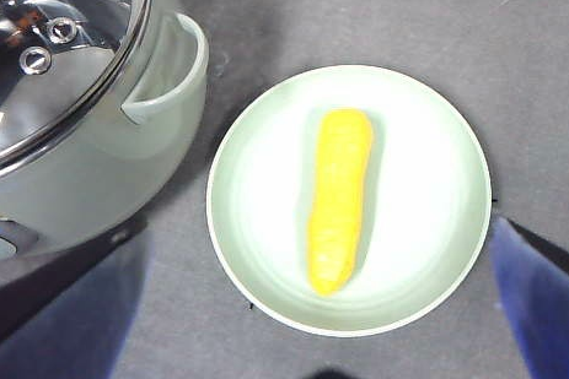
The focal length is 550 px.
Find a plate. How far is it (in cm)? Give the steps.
Pixel: (428, 200)
Endpoints: (207, 200), (490, 200)
Apparent span = 490 - 207 = 283 px
Real span ≈ 19.7 cm
Depth = focal length · real span / apparent span = 550 · 19.7 / 283 = 38.3 cm
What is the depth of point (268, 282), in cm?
38.1
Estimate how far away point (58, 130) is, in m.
0.302
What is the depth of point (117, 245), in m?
0.109
